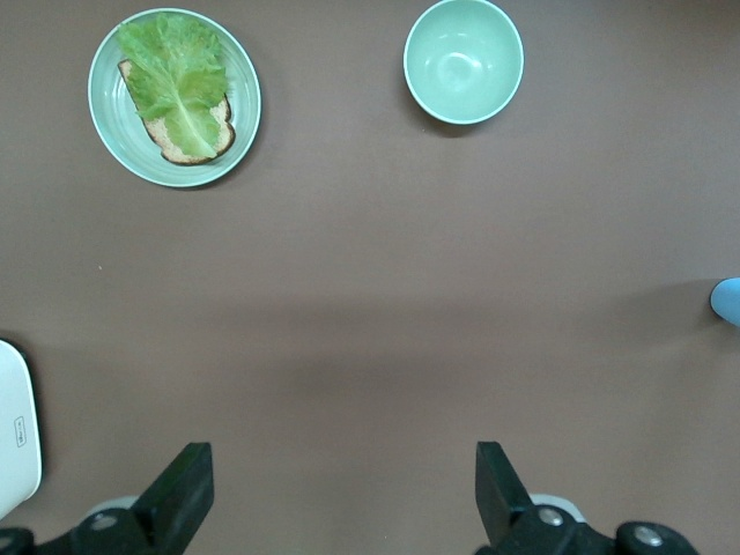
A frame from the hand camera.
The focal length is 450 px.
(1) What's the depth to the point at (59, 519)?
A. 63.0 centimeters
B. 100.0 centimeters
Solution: A. 63.0 centimeters
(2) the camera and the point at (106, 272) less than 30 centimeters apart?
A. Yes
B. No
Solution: B. No
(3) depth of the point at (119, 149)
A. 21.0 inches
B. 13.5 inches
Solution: A. 21.0 inches
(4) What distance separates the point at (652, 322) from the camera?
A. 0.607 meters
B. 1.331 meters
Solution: A. 0.607 meters
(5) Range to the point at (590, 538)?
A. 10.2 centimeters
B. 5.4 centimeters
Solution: A. 10.2 centimeters
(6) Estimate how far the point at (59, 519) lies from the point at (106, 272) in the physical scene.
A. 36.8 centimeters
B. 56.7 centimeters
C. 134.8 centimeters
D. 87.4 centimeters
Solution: A. 36.8 centimeters
